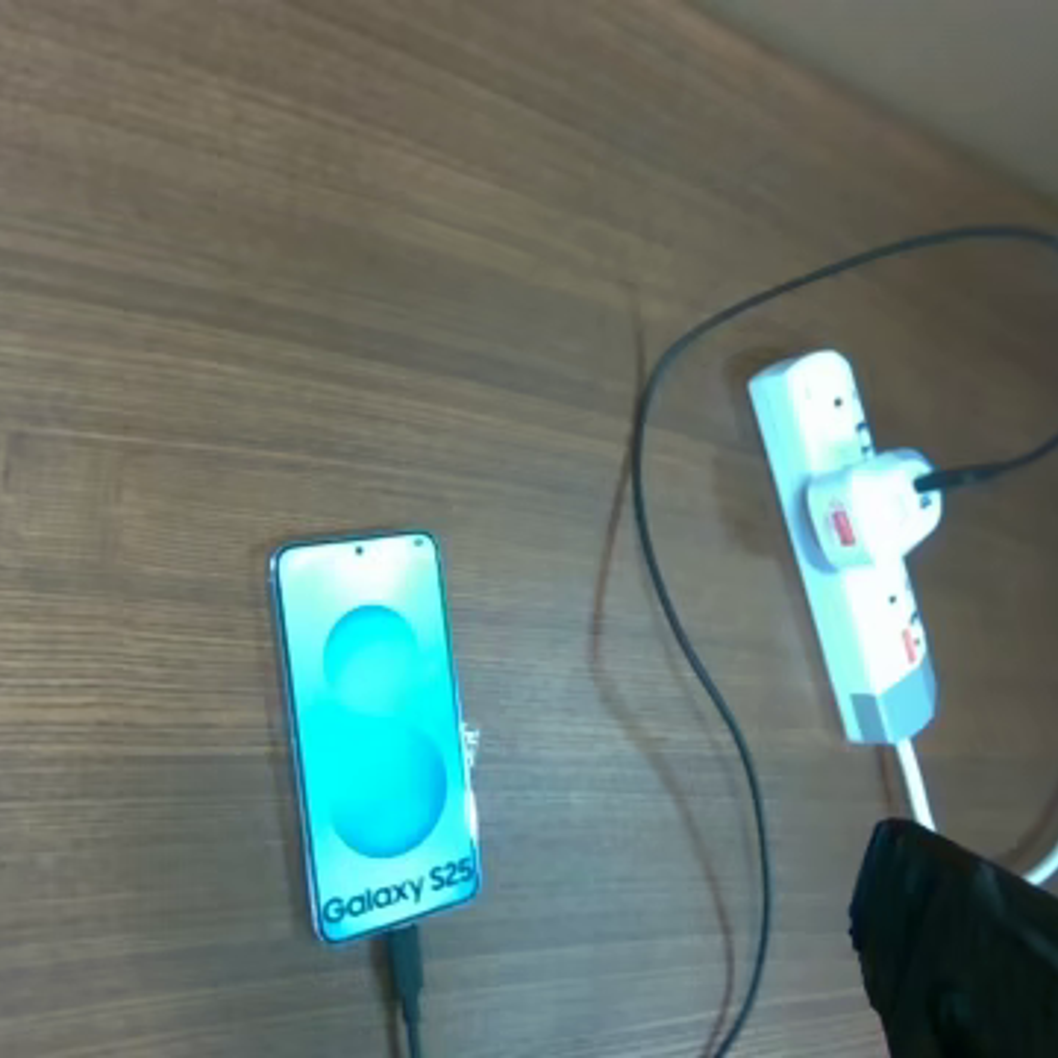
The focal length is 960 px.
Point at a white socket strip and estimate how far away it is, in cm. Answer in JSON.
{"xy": [806, 401], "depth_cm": 48.2}
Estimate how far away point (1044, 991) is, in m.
0.068
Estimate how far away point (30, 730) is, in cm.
30.6
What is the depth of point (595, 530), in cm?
43.4
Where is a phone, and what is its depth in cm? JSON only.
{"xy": [362, 630], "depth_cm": 36.1}
